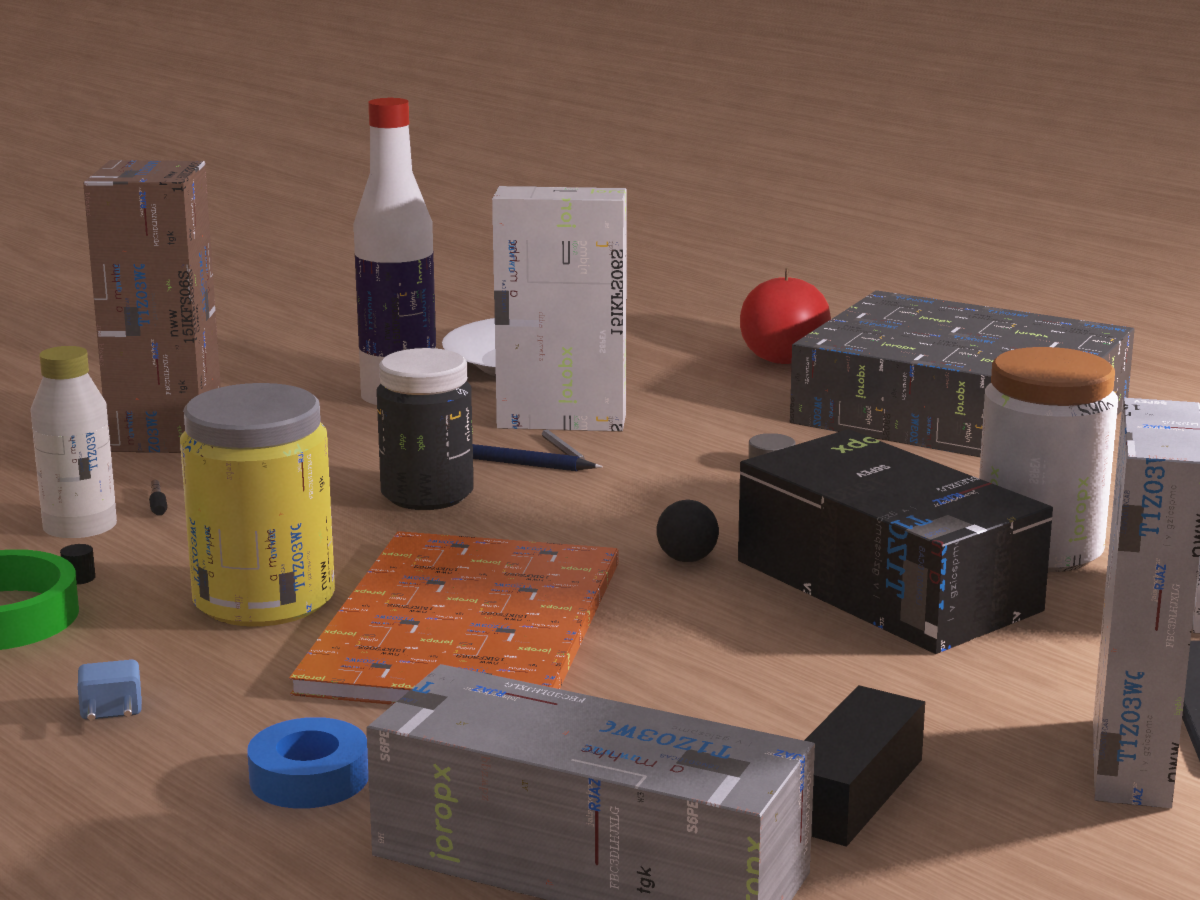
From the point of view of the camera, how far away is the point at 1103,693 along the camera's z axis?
1.03 m

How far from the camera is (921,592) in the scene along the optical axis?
119.7 cm

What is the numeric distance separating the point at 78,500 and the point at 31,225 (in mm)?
853

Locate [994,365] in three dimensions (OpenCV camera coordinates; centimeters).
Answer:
(24.7, -5.3, 129.8)

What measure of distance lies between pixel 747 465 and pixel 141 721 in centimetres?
40.5

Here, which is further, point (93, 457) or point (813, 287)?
point (813, 287)

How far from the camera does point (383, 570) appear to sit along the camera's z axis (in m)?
1.29

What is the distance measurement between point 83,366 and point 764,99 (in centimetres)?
156.2

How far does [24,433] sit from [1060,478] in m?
0.76

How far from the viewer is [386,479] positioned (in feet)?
4.61

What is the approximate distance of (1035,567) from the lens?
4.053 feet

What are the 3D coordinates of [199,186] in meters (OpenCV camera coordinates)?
(-0.286, -0.188, 1.485)

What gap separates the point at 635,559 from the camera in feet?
4.36

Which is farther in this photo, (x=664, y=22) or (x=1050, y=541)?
(x=664, y=22)

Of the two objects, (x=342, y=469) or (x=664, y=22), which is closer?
(x=342, y=469)

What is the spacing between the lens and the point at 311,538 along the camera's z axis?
122.9 cm

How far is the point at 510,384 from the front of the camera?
5.063ft

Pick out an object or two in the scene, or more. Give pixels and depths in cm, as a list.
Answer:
- ball (687, 530): 130.1 cm
- jar (257, 504): 120.3 cm
